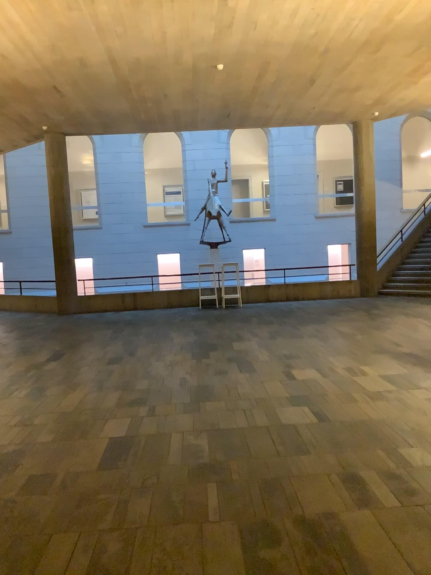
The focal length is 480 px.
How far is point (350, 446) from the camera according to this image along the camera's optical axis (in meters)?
3.57

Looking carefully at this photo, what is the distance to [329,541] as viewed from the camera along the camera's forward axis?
246 centimetres

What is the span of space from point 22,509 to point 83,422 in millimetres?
1432

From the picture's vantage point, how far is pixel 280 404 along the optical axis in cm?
457

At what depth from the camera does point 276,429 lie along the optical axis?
3.97m

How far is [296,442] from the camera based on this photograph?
12.1 feet

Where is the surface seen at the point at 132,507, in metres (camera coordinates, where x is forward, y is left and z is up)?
(2.87, 0.49, -1.36)

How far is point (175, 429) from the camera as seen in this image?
13.4 feet

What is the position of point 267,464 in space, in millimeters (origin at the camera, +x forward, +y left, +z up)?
(3332, -367, -1283)

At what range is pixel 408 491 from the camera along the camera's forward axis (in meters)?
2.91

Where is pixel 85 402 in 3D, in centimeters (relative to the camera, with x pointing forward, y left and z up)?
(488, 132, -124)

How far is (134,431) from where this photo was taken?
13.3 ft

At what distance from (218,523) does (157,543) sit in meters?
0.36

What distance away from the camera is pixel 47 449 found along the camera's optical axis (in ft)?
12.4
